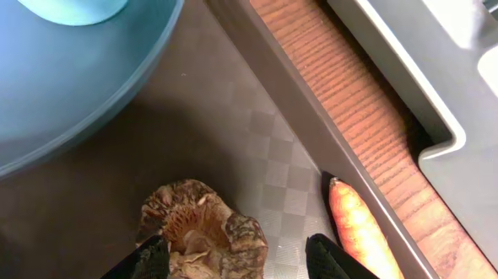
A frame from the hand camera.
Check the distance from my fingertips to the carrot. Approx. 69 mm
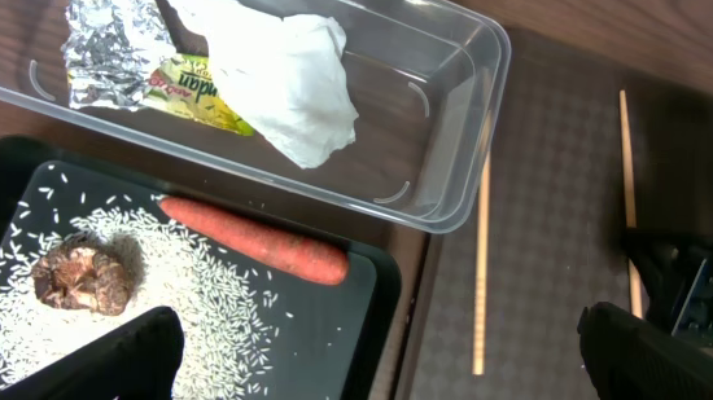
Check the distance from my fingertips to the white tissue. Approx. 234 mm
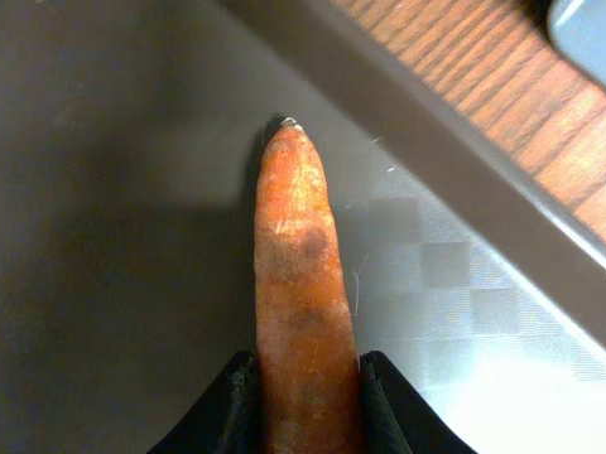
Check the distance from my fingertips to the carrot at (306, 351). Approx. 15 mm
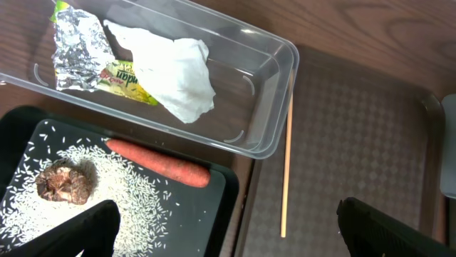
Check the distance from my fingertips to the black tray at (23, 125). Approx. 299 mm
